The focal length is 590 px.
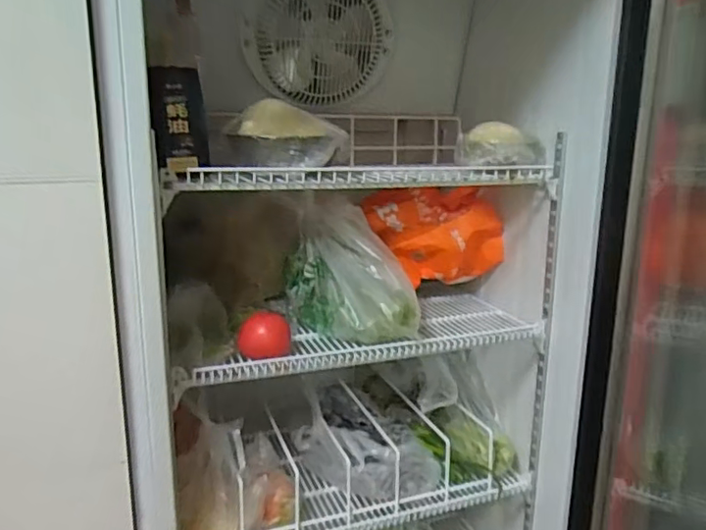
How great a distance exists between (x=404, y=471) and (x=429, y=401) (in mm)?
126

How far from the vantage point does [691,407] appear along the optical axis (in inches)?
40.30

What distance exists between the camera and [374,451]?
3.156ft

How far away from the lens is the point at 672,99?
2.375 ft

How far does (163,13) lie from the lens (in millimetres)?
672

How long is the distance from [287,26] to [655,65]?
52.4cm

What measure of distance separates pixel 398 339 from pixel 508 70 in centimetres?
53.6

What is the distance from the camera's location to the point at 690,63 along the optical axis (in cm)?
72.2

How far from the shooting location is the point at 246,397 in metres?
1.036

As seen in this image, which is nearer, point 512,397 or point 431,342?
point 431,342

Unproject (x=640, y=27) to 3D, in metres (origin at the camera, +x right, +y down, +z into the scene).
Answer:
(0.350, -0.288, 0.719)

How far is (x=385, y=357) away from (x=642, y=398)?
414mm

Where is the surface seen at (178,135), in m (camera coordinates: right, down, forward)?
(-0.204, -0.151, 0.693)

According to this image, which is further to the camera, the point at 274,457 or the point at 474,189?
the point at 474,189

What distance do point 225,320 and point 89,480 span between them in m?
0.329

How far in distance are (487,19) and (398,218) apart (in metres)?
0.378

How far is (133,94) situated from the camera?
0.575m

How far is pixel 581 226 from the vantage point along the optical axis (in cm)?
83.6

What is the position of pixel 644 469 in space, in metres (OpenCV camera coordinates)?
(0.461, 0.323, 0.935)

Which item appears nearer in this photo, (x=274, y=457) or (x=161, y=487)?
(x=161, y=487)

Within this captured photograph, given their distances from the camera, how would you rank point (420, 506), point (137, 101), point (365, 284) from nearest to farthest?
1. point (137, 101)
2. point (365, 284)
3. point (420, 506)

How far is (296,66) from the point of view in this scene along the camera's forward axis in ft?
3.095

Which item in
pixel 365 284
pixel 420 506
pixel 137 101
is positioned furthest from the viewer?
pixel 420 506
